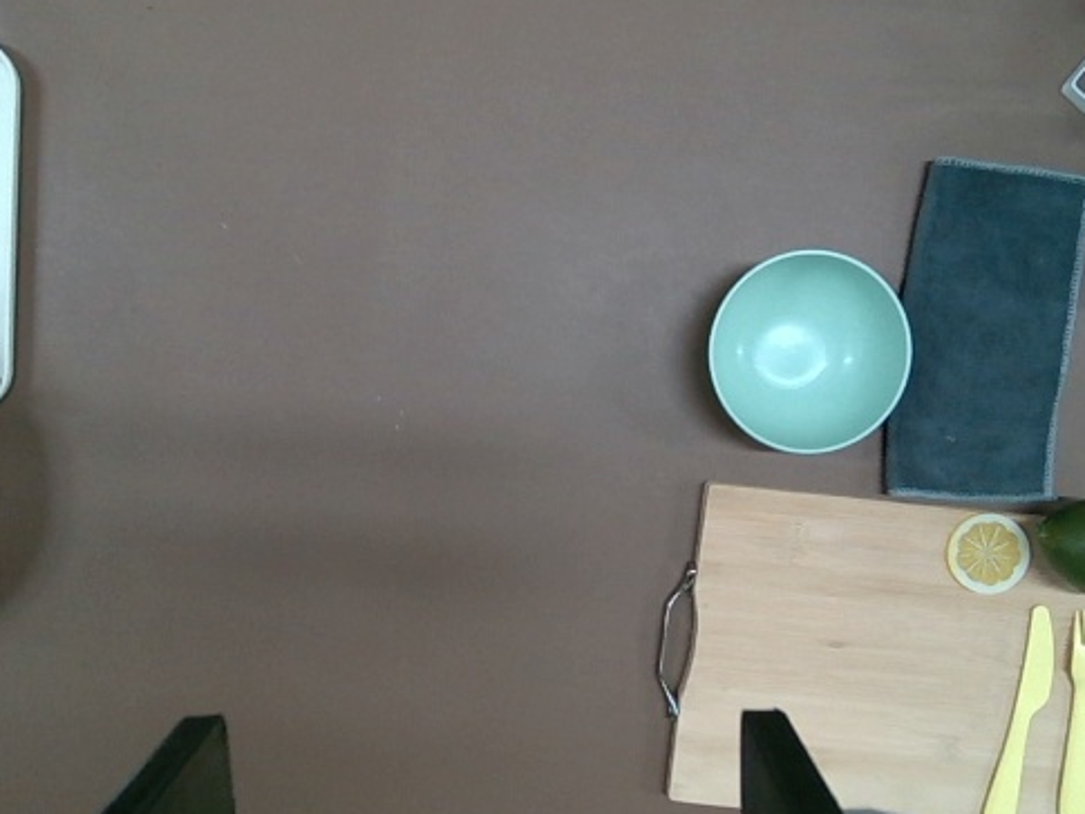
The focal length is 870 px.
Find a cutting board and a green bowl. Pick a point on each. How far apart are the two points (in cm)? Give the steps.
Cutting board: at (835, 620), depth ~ 62.2 cm
Green bowl: at (810, 341), depth ~ 60.6 cm
Difference in the image plane ~ 20.1 cm
Depth difference = 62.2 - 60.6 = 1.6 cm
Total distance = sqrt(difference in the image plane**2 + depth difference**2) = sqrt(20.1**2 + 1.6**2) = 20.2 cm
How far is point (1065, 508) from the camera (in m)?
0.588
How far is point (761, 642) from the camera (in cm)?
62.4
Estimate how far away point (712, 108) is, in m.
0.606
